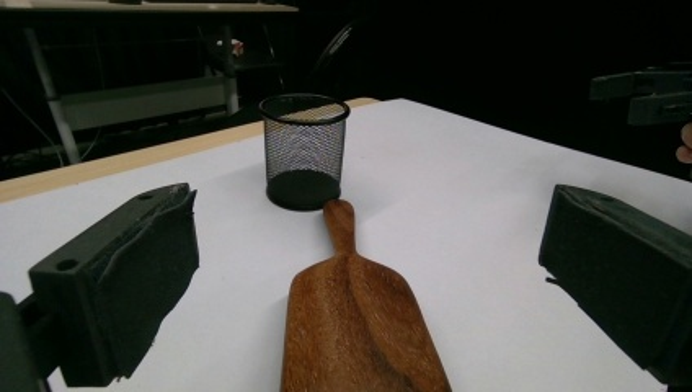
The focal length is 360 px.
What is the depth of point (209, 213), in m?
0.352
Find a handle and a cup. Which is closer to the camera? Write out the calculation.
Handle: pixel (340, 216), depth ≈ 32.0 cm
Cup: pixel (314, 178), depth ≈ 35.4 cm
Compare the depths: 32.0 < 35.4
Answer: handle
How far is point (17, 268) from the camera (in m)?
0.270
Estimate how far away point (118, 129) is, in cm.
170.5
